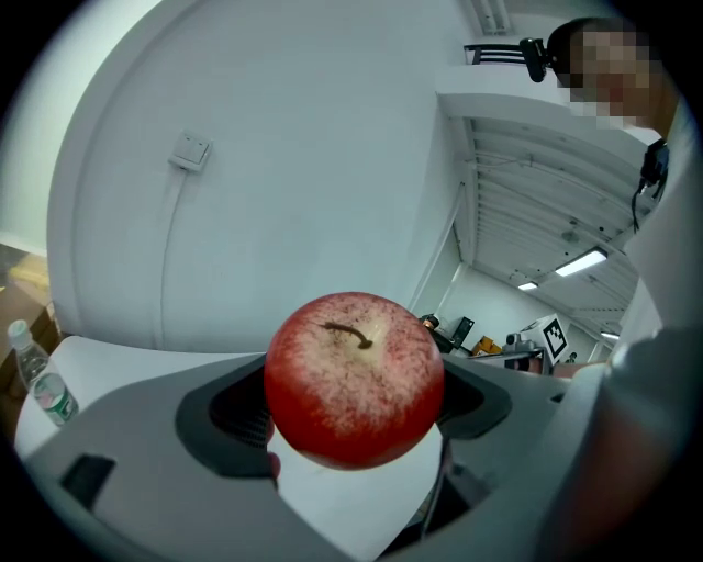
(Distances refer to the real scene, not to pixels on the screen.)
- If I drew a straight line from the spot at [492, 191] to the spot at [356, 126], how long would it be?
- Just about 86.6 inches.
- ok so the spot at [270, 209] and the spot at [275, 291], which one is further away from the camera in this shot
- The spot at [275, 291] is further away.
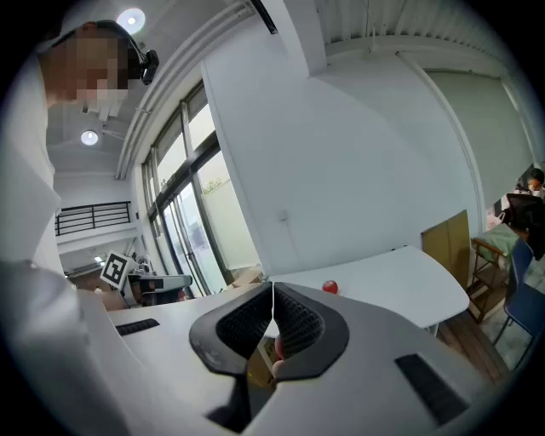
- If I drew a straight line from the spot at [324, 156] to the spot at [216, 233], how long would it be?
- Just about 66.1 inches.
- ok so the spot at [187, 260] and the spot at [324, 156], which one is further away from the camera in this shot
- The spot at [187, 260] is further away.
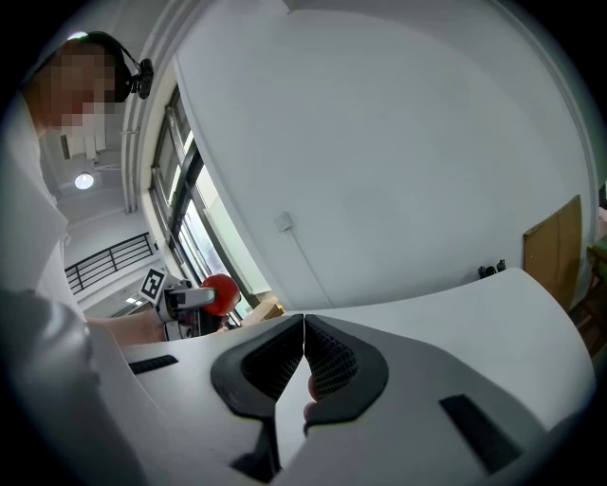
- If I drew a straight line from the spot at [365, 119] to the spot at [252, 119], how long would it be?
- Just about 22.8 inches.
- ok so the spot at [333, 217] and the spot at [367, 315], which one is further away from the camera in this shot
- The spot at [333, 217] is further away.
